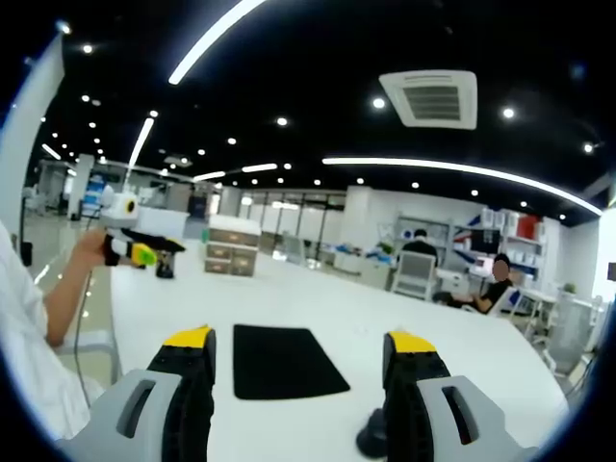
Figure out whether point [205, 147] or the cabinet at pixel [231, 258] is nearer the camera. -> the cabinet at pixel [231, 258]
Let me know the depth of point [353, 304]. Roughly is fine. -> 0.77 m
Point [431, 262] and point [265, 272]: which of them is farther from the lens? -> point [431, 262]
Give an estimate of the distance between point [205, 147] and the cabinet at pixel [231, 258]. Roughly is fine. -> 5.04 m
